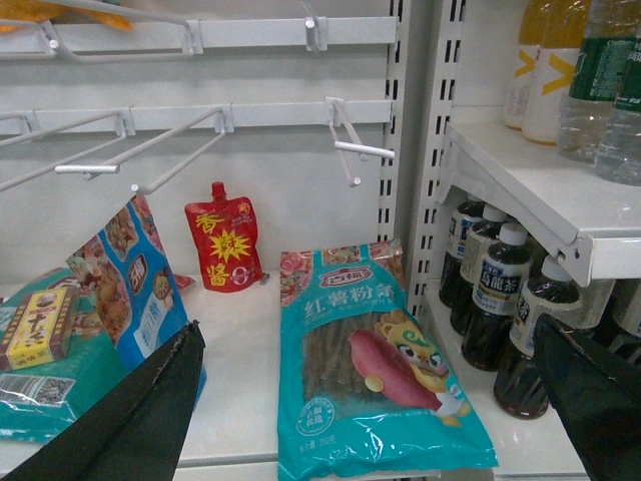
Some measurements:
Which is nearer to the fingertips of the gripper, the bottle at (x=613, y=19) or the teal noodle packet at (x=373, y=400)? the teal noodle packet
